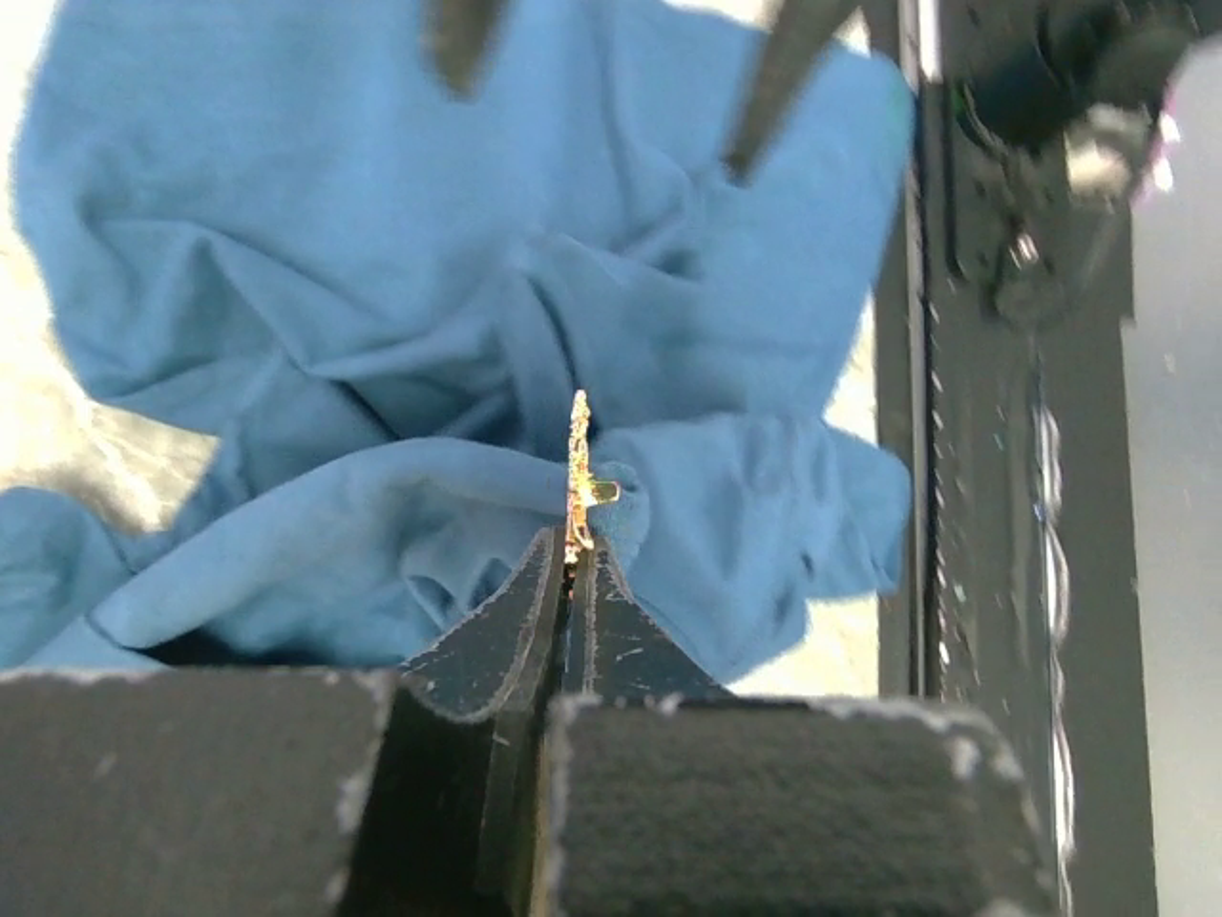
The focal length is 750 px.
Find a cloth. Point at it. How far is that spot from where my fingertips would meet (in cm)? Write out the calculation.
Where the fingertips would meet: at (578, 552), depth ≈ 14.9 cm
Cloth: at (319, 262), depth ≈ 34.9 cm
Forward = object depth - fingertip depth = 34.9 - 14.9 = 20.0 cm
Right of the fingertips ≈ -12.9 cm
Down from the fingertips ≈ -11.2 cm
Straight-line distance = √(forward² + right² + down²) = √(20.0² + (-12.9)² + (-11.2)²) = 26.3 cm
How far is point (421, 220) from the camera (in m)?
0.36
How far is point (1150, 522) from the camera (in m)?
0.41
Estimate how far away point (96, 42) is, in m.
0.34
